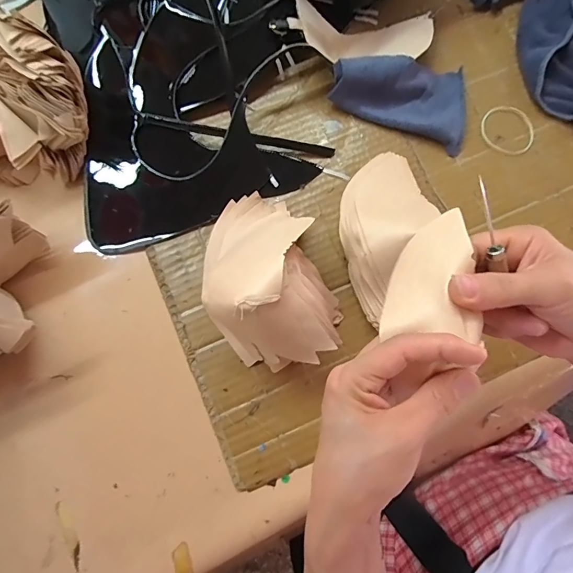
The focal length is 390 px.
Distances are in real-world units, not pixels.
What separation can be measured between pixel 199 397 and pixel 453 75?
42.8 cm

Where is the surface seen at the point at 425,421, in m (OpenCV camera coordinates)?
(0.077, 0.074, 0.213)

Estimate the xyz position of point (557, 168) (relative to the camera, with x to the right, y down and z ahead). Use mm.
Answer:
(284, -124, 404)

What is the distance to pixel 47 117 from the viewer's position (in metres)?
0.343

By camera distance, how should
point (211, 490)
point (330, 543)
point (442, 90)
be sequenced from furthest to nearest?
point (442, 90)
point (211, 490)
point (330, 543)

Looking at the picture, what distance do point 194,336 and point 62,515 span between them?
0.613ft

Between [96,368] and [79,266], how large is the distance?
0.102 m

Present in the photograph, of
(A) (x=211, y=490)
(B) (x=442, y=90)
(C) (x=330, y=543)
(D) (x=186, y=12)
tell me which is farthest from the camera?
(B) (x=442, y=90)

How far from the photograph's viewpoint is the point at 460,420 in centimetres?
36.5

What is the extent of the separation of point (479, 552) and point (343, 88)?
0.425 metres

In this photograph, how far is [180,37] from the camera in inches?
18.97

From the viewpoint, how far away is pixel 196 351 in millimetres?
365

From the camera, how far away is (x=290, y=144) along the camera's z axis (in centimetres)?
39.7

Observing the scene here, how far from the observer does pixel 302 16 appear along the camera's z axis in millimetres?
386

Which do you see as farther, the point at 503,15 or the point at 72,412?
the point at 503,15

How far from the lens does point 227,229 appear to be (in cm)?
38.0

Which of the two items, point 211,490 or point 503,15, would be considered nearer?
point 211,490

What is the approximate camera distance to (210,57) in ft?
1.263

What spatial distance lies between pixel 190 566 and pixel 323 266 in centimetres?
28.5

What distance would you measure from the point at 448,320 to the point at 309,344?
0.114 meters

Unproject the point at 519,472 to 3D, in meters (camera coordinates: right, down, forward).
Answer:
(0.214, 0.171, 0.354)

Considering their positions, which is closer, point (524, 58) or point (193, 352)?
point (193, 352)

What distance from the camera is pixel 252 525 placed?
1.080ft
